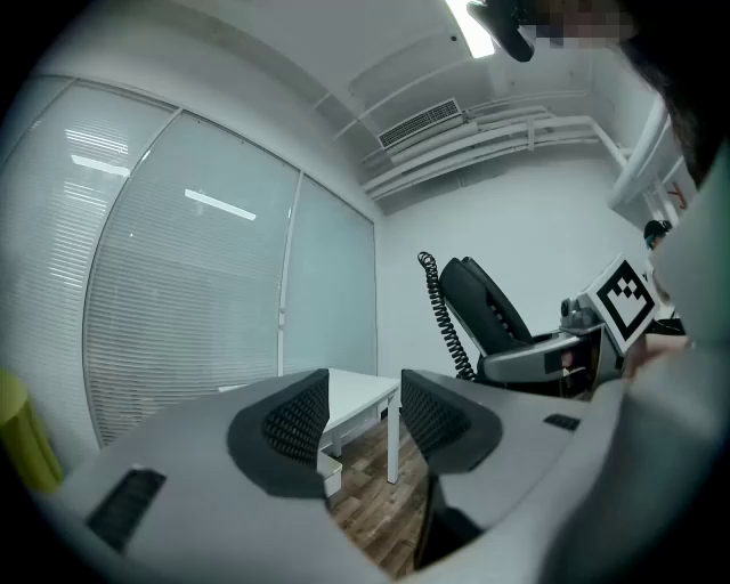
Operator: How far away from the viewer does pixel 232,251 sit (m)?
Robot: 0.814 meters from the camera.
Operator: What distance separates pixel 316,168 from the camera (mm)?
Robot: Approximately 1445 millimeters.
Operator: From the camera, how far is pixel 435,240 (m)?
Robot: Roughly 1.838 meters from the viewpoint.
